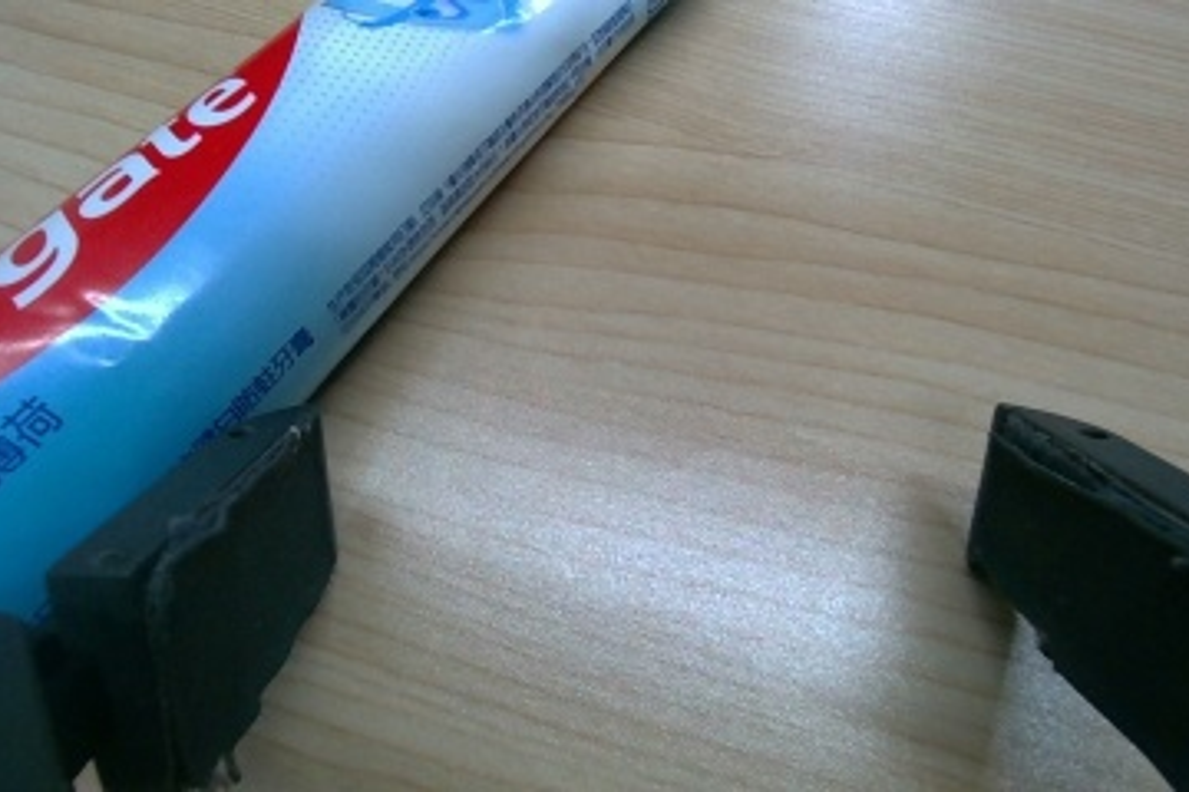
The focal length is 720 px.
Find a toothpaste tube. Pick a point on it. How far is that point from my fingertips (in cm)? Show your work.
Where the fingertips would meet: pixel (643, 437), depth ≈ 11.2 cm
Toothpaste tube: pixel (173, 308), depth ≈ 8.4 cm
Ahead = object depth - fingertip depth = 8.4 - 11.2 = -2.8 cm
Right of the fingertips ≈ -5.7 cm
Down from the fingertips ≈ -1.7 cm
Straight-line distance = √(ahead² + right² + down²) = √((-2.8)² + (-5.7)² + (-1.7)²) = 6.6 cm
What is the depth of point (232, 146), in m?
0.094
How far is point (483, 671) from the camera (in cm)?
9.6
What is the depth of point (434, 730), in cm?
9.2
